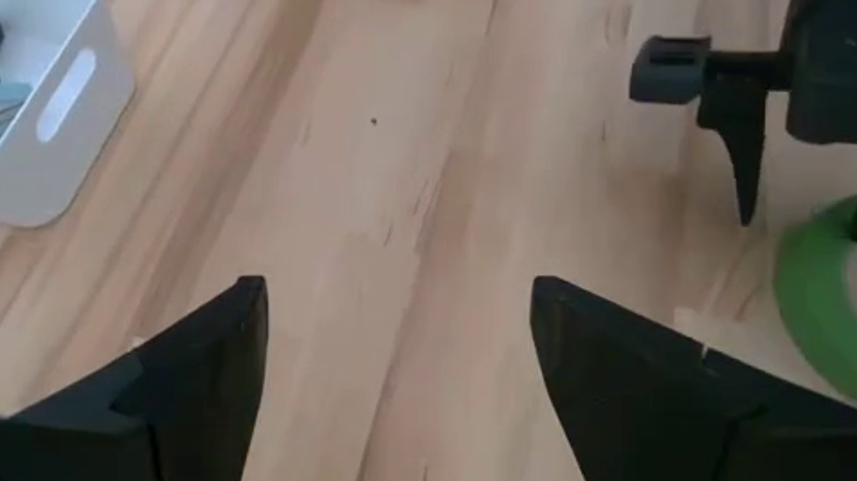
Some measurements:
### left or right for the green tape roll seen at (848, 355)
right

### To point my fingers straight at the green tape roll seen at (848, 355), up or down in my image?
down

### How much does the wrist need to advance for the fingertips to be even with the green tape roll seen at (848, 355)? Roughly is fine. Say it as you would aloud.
fourteen centimetres

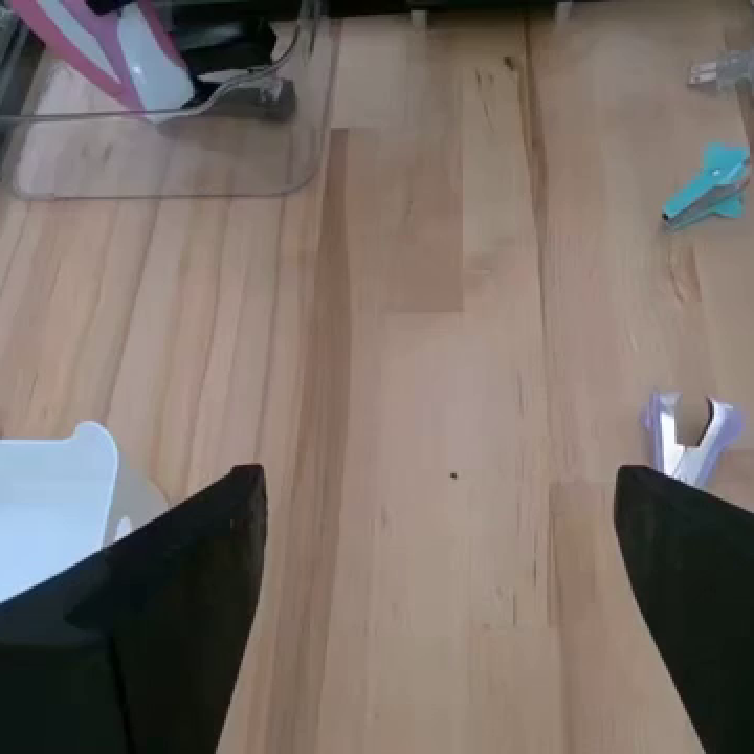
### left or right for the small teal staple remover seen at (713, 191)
right

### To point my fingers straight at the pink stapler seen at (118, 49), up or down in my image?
up

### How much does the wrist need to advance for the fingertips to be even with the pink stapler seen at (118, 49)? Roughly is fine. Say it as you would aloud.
thirty-four centimetres

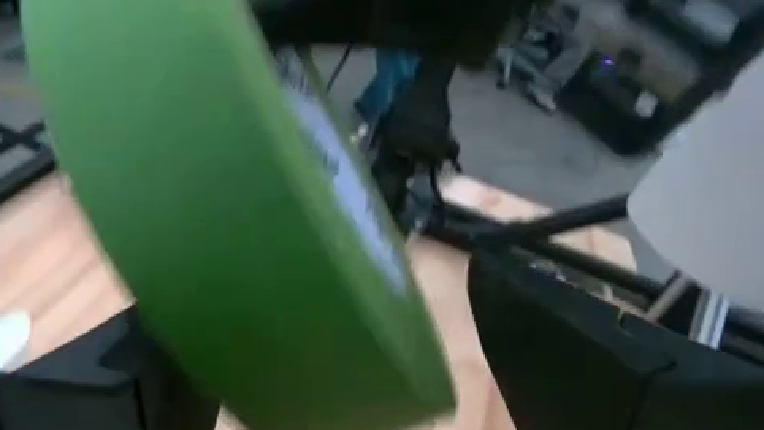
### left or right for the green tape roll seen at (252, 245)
left

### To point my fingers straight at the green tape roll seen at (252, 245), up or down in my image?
up

